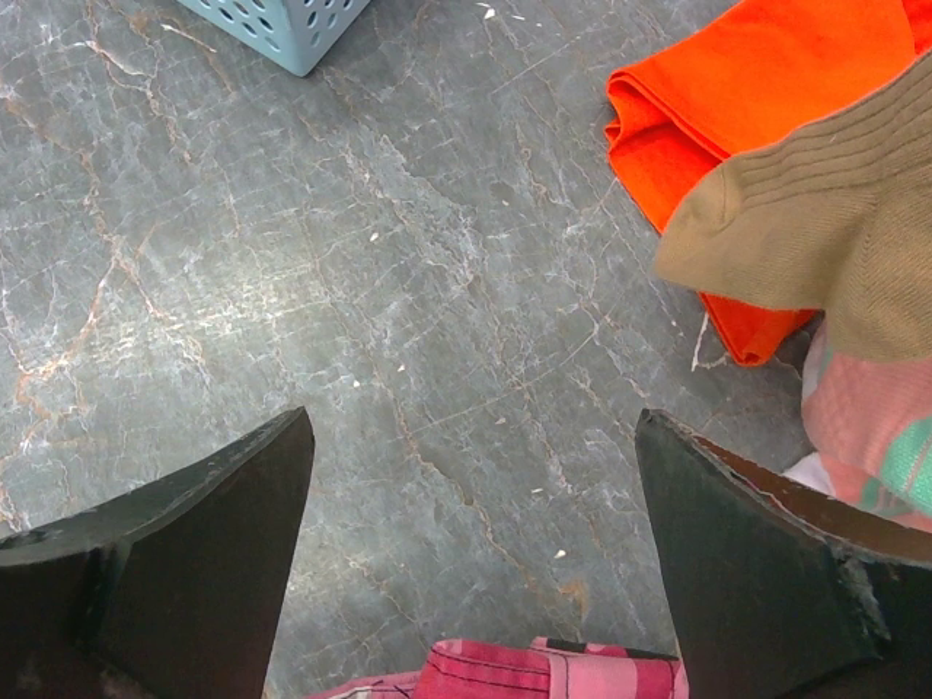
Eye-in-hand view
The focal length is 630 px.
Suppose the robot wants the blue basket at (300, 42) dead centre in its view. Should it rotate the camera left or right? Left.
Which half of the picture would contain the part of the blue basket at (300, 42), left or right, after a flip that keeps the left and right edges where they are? Left.
